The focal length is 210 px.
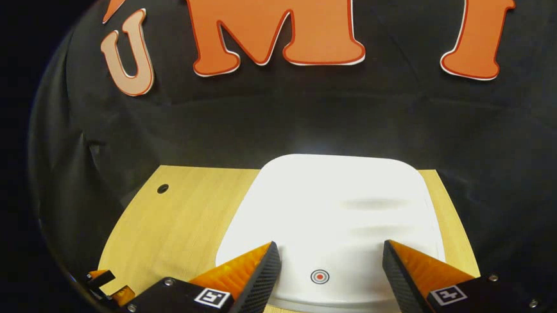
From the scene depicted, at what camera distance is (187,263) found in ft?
1.373

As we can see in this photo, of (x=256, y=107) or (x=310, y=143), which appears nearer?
(x=256, y=107)

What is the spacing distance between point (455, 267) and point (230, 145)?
65.9 centimetres

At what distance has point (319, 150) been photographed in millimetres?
500

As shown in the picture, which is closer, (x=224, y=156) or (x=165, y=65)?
(x=165, y=65)

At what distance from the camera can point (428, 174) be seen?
0.489m

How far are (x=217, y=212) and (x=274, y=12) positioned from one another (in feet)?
1.752

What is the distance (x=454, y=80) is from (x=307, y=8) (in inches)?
11.69

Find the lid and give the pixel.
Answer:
(332,211)

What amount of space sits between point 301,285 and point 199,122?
1.595 ft

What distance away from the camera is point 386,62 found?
277mm

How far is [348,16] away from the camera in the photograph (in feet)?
0.746

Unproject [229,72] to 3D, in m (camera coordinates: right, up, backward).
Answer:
(-0.103, 0.180, -0.365)

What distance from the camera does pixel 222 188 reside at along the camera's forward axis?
608 millimetres

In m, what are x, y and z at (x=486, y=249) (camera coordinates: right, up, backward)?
(0.752, -0.417, -0.397)

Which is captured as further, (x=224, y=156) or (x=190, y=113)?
(x=224, y=156)

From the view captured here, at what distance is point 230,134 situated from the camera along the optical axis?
528 millimetres

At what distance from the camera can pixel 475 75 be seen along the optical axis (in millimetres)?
221
